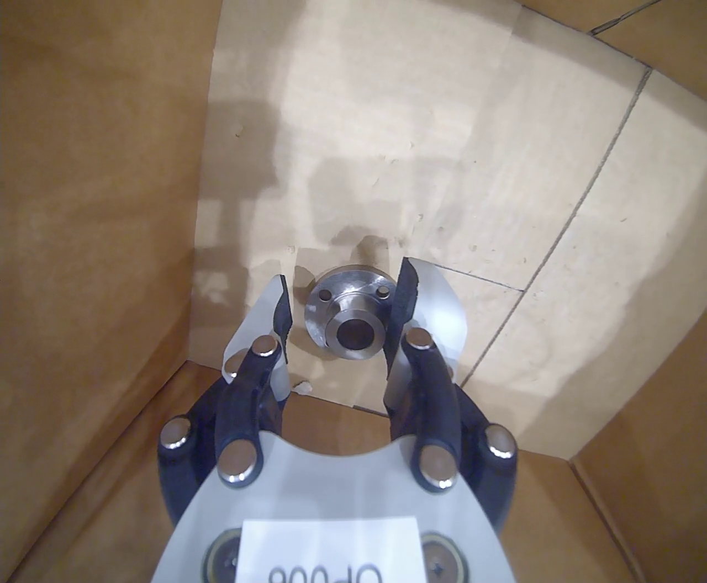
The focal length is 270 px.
From the viewpoint of this photo, the small metal flange near (x=347, y=320) is 133 mm away.
Measured from the camera, the farther of the box floor near (x=442, y=138) and pixel (x=275, y=345) is the box floor near (x=442, y=138).
In the comparison between pixel (x=552, y=144) and pixel (x=77, y=228), the closer to the camera is pixel (x=77, y=228).
The camera sees pixel (x=172, y=449) at a depth of 64 mm.
From where the picture was taken, pixel (x=335, y=571) is about 42 mm away.
Pixel (x=420, y=70) and pixel (x=255, y=520) differ in depth, and the closer of them is pixel (x=255, y=520).
